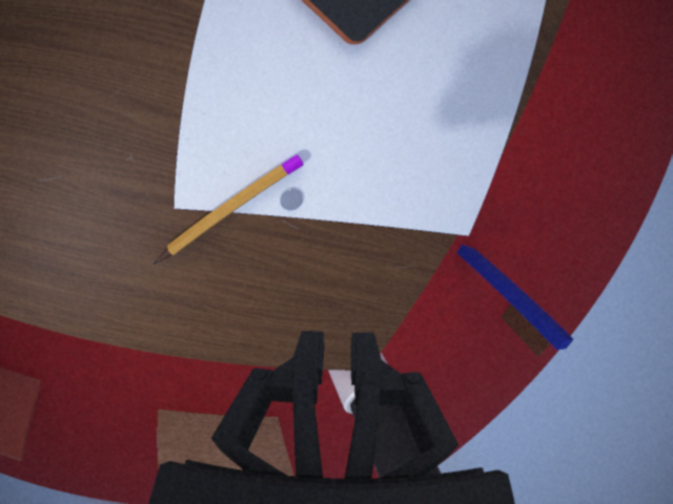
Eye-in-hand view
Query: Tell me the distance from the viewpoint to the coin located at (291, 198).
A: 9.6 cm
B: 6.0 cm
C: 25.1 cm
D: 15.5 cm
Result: C: 25.1 cm
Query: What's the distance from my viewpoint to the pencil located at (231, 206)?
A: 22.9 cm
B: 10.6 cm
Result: A: 22.9 cm
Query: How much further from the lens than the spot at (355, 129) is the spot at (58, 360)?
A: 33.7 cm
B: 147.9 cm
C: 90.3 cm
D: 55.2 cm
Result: C: 90.3 cm
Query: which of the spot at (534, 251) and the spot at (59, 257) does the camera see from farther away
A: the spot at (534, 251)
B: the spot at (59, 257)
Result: A: the spot at (534, 251)
